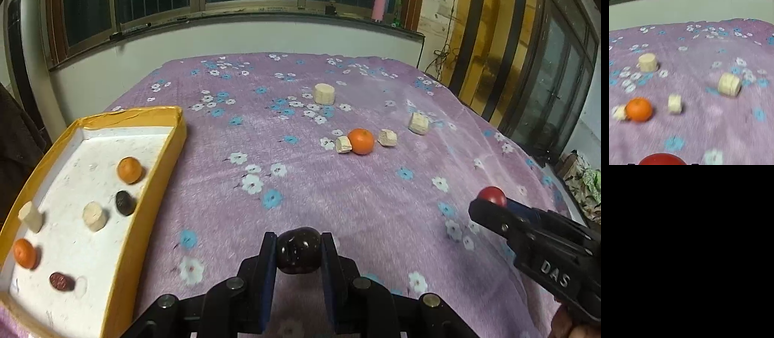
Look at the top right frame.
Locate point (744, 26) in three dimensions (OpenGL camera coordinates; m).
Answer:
(0.171, 0.182, -0.576)

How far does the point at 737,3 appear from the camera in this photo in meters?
1.168

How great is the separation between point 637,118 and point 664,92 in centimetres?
8.0

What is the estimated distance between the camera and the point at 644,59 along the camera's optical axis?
14.02 inches

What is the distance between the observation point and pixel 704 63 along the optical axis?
373 mm

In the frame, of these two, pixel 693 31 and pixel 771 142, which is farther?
pixel 693 31

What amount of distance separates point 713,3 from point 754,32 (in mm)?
742

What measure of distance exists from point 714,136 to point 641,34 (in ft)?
1.542

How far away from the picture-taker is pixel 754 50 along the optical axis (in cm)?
41.7

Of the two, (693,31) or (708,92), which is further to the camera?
(693,31)

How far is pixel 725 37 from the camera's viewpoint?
0.499m

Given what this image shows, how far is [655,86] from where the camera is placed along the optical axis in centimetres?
31.8

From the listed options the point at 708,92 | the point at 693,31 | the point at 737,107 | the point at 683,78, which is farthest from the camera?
the point at 693,31

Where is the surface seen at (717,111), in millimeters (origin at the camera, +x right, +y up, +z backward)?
(36, -38, -255)

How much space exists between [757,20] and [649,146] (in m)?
0.571

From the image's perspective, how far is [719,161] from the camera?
0.187 meters

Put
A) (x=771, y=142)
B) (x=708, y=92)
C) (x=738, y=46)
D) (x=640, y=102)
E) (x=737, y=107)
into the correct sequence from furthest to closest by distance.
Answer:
(x=738, y=46) > (x=708, y=92) > (x=737, y=107) > (x=640, y=102) > (x=771, y=142)

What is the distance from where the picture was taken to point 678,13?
4.055 feet

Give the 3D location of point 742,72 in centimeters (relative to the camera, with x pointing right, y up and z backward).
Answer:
(9.1, 2.0, -33.2)

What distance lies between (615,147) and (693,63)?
22.8 cm

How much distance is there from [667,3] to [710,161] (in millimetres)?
1201

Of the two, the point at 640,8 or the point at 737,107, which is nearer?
the point at 737,107

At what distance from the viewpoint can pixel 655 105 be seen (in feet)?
0.895
